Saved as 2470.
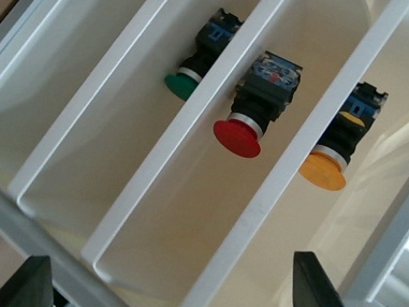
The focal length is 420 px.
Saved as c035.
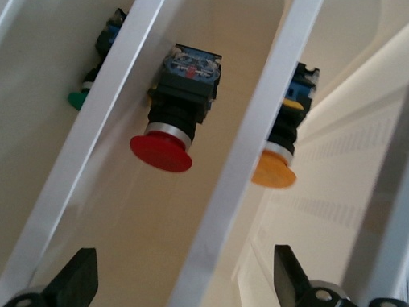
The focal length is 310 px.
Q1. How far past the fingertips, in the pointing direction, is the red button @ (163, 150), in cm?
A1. 2.0 cm

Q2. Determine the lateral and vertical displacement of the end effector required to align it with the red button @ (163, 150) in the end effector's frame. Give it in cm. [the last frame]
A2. 1.5 cm left / 5.2 cm up

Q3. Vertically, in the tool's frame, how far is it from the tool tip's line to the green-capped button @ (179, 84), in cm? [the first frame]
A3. 6.4 cm up

